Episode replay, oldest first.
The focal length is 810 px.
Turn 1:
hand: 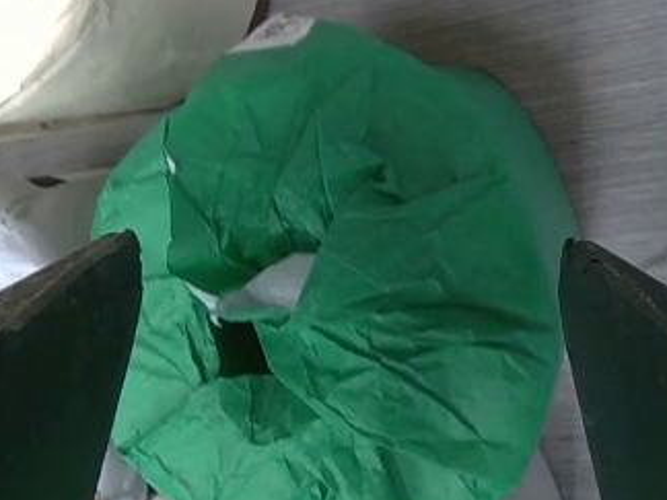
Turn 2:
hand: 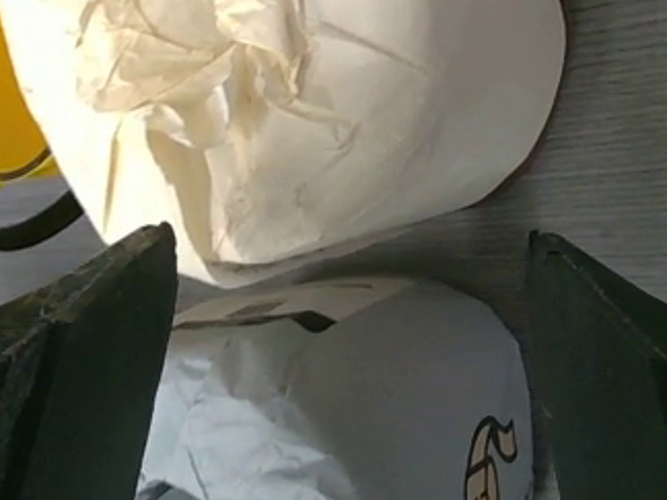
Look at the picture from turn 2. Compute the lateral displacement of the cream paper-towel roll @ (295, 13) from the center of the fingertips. Left: 0.009 m
